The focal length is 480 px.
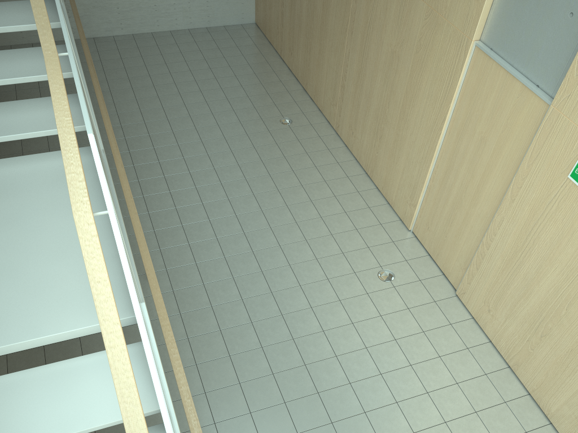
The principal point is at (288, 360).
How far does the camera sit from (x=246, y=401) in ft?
14.0

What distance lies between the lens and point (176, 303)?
4881 millimetres

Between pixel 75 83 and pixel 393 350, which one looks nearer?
pixel 75 83

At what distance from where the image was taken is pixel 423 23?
4.55 metres

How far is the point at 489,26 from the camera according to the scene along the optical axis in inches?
155

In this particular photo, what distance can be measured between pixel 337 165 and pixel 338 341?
293 centimetres

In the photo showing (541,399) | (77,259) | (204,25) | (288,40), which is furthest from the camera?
(204,25)

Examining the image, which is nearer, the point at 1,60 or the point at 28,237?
the point at 28,237

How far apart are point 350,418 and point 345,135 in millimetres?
4323

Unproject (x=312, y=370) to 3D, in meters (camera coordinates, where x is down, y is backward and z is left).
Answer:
(0.10, -4.51, -0.23)

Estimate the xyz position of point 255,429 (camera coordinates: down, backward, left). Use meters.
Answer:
(0.60, -4.13, 0.28)

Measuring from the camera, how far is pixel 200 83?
7407 millimetres

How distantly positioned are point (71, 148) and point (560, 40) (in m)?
3.38

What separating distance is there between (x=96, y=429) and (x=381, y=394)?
2.65 meters

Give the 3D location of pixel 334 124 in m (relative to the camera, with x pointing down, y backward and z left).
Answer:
(-3.35, -6.82, -0.65)

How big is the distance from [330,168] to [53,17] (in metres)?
3.49

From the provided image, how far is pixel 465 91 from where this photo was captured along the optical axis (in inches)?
169

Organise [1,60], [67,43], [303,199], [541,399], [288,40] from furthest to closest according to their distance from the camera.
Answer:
[288,40] → [303,199] → [541,399] → [1,60] → [67,43]

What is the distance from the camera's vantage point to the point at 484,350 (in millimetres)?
4760

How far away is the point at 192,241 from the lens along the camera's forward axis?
541 centimetres

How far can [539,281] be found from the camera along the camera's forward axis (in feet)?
13.2

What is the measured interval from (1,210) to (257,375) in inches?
92.3
